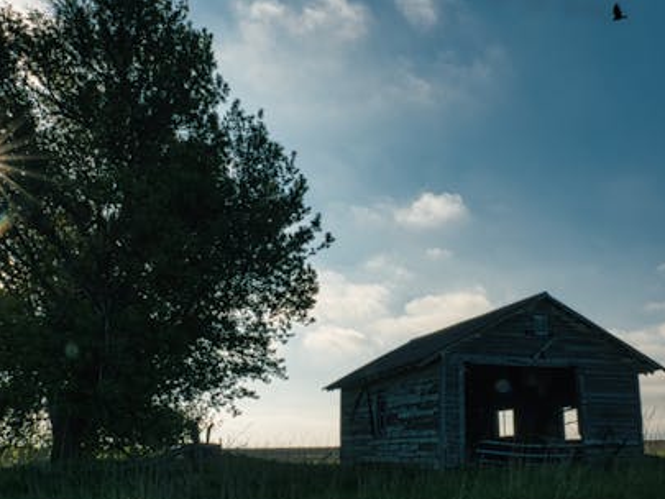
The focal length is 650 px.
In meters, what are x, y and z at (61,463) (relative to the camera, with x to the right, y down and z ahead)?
(-7.13, 5.63, 16.56)

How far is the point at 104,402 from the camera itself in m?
17.3

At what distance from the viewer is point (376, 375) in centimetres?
2606

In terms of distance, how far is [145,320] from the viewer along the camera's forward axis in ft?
60.3

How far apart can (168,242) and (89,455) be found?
7.44 metres

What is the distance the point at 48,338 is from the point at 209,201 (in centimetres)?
593

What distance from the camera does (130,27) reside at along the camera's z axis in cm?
2046

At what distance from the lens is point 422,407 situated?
23199mm

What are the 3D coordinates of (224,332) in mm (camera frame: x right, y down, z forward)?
(-3561, 2704, 20930)

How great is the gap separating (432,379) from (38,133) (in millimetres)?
15392

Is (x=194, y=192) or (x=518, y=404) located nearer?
(x=194, y=192)

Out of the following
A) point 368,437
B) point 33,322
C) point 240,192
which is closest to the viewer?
point 33,322

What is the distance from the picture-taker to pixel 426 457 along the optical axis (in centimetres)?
2230

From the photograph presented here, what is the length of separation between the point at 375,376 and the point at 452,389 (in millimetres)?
4919

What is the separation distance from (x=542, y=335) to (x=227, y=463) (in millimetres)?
12627

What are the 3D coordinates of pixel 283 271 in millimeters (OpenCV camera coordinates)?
(-1626, 718, 20888)

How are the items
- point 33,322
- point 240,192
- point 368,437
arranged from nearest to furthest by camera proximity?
point 33,322 < point 240,192 < point 368,437

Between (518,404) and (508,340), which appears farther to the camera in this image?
(518,404)

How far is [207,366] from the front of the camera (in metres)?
20.7

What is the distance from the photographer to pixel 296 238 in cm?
2109

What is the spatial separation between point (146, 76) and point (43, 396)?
1030 centimetres

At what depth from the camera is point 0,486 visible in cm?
1389

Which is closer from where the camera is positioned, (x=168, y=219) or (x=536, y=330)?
(x=168, y=219)
